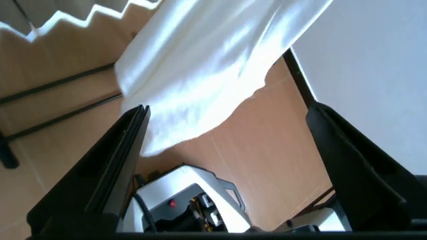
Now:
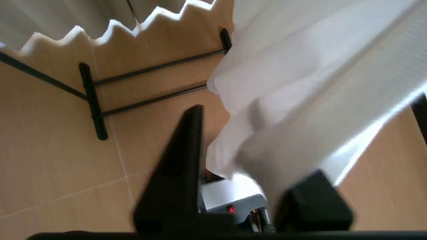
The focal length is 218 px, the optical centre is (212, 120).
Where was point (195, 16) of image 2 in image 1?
[104, 23]
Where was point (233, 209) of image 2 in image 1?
[173, 202]
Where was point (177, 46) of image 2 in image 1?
[89, 54]
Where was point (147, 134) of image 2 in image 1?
[69, 151]
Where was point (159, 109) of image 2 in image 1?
[80, 123]
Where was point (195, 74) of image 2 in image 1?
[114, 81]
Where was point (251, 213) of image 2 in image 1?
[191, 201]
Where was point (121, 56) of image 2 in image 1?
[19, 69]
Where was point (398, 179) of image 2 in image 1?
[299, 146]
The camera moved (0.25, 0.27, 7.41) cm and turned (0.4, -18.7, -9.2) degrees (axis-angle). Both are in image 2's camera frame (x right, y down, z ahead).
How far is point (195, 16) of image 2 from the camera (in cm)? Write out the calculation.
Same point in image 1: (104, 23)
Lens distortion: small
Corrected for the turn = (104, 23) rotated by (-0.4, 18.7, 9.2) degrees = (197, 24)
Shift in y = 24 - 16 = 8 px, too small to triangulate
Depth ≈ 120.0 cm
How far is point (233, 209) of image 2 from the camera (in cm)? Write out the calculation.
Same point in image 1: (173, 202)
Lens distortion: small
Corrected for the turn = (173, 202) rotated by (-0.4, 18.7, 9.2) degrees = (232, 201)
Shift in y = 201 - 209 = -8 px, too small to triangulate
Depth ≈ 85.2 cm
